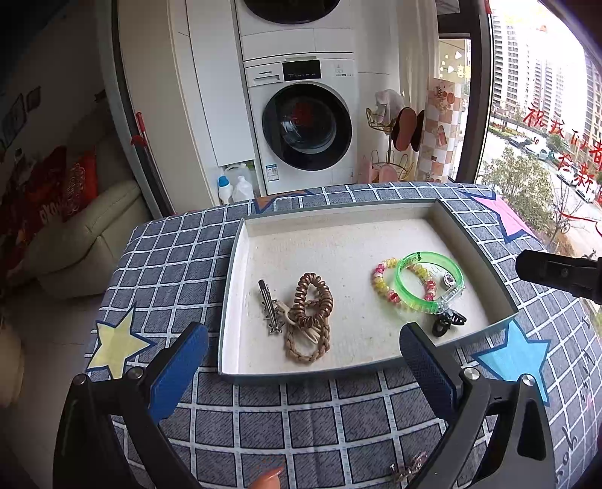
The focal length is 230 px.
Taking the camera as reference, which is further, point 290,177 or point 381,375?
point 290,177

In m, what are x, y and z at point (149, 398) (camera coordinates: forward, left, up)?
(0.054, 0.052, -0.048)

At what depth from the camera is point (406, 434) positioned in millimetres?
134

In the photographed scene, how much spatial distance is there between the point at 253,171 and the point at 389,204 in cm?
121.7

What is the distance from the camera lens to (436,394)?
66mm

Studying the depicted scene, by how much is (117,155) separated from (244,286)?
4.242 feet

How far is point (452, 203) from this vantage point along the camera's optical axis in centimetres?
34.9

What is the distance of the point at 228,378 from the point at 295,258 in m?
0.163

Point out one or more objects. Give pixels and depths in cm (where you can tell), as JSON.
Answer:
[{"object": "metal hair clip", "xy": [268, 305], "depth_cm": 23.0}, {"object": "green bangle", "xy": [429, 282]}, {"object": "checked bench", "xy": [301, 421], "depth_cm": 15.4}, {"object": "tray", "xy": [456, 239], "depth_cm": 26.4}, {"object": "brown coil hair tie", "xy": [314, 299]}, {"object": "beaded bracelet", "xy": [380, 282]}]

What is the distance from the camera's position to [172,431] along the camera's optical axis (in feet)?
0.469

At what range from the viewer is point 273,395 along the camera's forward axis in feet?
0.569

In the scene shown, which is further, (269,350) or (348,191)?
(348,191)

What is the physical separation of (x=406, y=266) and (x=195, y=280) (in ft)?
0.843

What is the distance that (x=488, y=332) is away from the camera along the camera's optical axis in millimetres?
165

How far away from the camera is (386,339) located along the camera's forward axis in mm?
197

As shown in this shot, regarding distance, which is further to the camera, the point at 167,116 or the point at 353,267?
the point at 167,116

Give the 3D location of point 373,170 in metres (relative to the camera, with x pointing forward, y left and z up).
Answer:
(1.203, -0.390, 0.485)

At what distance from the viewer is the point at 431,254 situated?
0.760 feet
